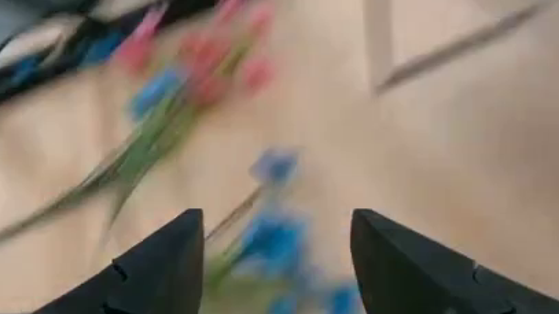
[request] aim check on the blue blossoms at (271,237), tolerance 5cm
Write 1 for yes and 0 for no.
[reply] 0
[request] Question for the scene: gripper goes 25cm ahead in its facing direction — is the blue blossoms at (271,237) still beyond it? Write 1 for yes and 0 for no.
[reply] 0
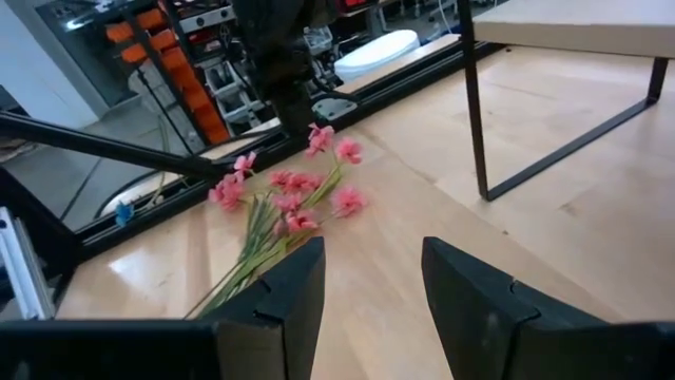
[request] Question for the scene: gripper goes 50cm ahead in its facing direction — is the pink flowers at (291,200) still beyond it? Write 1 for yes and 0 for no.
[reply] 0
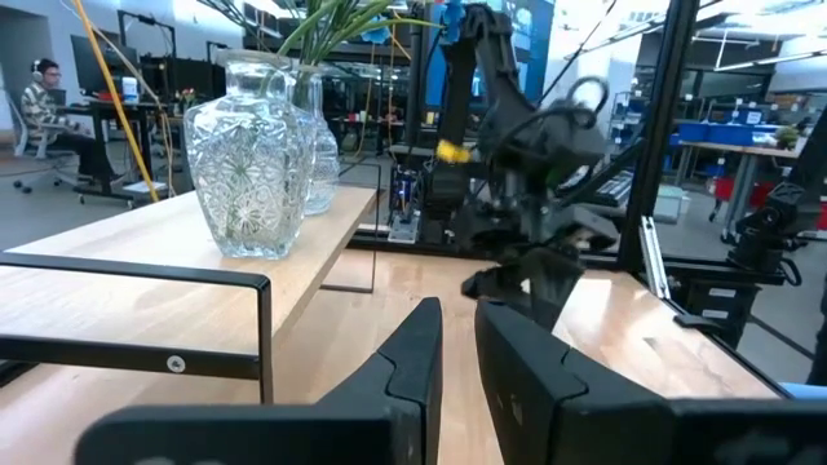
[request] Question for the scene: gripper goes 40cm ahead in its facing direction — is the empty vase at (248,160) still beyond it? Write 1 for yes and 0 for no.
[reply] 0
